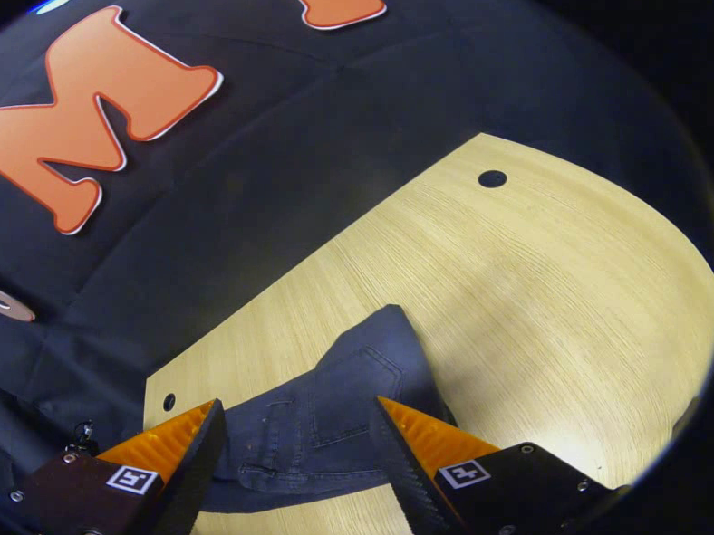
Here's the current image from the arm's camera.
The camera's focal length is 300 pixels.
Query: Could you estimate how far pixel (111,296) is from the camera?
[A] 57.6 centimetres
[B] 39.9 centimetres
Result: [B] 39.9 centimetres
Query: Could you estimate how far pixel (412,187) is from the camera?
[A] 78.0 centimetres
[B] 37.7 centimetres
[C] 26.2 centimetres
[D] 54.2 centimetres
Result: [D] 54.2 centimetres
Query: Could you estimate how far pixel (160,173) is from the camera?
[A] 31.7 centimetres
[B] 48.0 centimetres
Result: [A] 31.7 centimetres
Query: Could you estimate how far pixel (338,224) is from the camera?
[A] 31.5 centimetres
[B] 54.9 centimetres
[C] 18.1 centimetres
Result: [B] 54.9 centimetres
Query: Could you estimate how far pixel (344,115) is from the camera?
[A] 24.1 centimetres
[B] 64.9 centimetres
[C] 14.7 centimetres
[D] 39.5 centimetres
Result: [D] 39.5 centimetres
